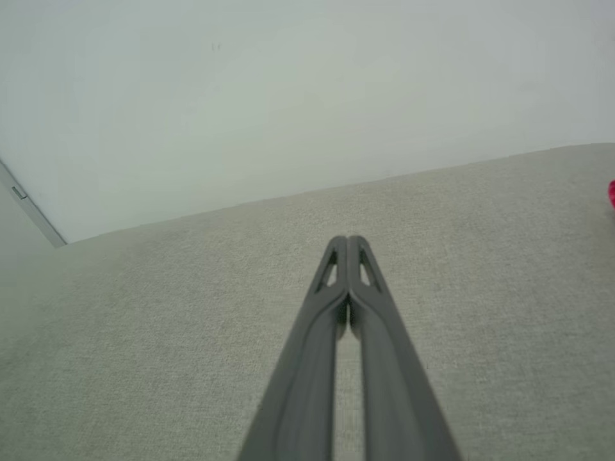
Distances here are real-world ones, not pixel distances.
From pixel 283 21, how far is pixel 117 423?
23.82 inches

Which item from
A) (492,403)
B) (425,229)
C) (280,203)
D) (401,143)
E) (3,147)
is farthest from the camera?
(3,147)

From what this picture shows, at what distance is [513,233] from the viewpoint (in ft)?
0.905

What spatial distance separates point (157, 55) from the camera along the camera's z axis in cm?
63.1

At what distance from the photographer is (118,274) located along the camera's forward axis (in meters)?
0.444

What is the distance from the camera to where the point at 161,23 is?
598mm

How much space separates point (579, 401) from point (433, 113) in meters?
0.532

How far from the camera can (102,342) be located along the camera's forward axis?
32.4cm

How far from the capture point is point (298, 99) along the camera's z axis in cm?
61.5

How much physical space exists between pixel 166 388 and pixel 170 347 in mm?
41

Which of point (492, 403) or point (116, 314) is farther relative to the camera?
point (116, 314)

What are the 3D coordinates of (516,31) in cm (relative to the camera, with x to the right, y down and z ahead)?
(34.7, -33.4, 47.4)

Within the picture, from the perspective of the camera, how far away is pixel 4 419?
11.14 inches

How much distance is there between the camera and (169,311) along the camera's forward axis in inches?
13.12

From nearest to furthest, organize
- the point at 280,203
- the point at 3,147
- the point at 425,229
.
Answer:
1. the point at 425,229
2. the point at 280,203
3. the point at 3,147

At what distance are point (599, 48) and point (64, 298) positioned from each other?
0.895 metres

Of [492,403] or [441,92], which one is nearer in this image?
[492,403]

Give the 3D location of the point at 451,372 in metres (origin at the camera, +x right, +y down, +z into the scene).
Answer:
(0.092, 0.092, 0.192)

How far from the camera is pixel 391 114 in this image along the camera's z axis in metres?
0.589

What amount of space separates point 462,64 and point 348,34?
0.206 m

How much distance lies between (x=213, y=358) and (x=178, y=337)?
0.052m

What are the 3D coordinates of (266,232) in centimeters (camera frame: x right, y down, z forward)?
(-5.3, 0.2, 42.3)

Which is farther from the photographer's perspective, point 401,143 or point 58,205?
point 58,205
